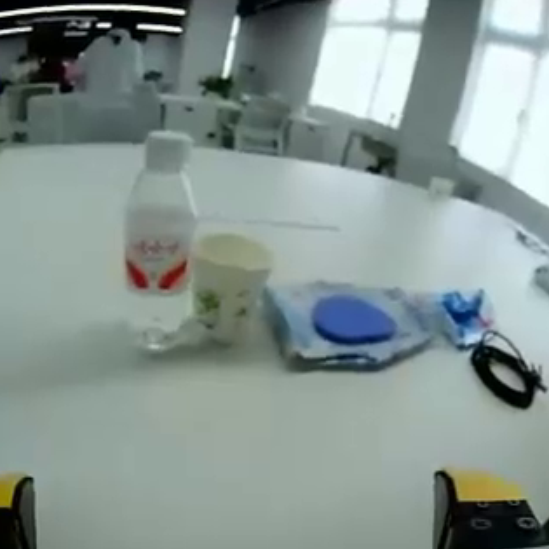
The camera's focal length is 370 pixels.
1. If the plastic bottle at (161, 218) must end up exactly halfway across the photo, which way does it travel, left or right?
Right
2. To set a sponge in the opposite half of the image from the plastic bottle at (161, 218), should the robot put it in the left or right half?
Right
